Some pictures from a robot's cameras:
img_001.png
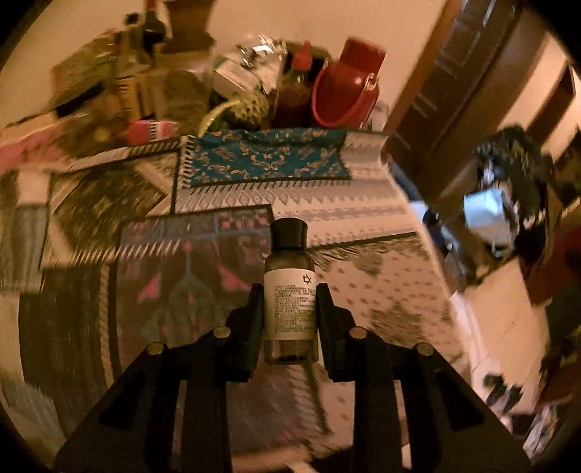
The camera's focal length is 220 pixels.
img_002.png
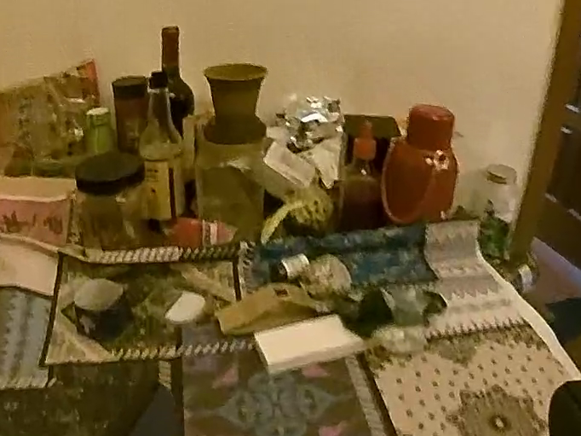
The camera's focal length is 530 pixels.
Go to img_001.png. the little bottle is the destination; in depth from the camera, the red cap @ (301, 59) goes closer
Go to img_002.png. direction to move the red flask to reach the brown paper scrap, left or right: left
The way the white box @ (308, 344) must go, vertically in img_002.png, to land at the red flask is up.
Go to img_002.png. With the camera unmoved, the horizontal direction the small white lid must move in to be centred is right.
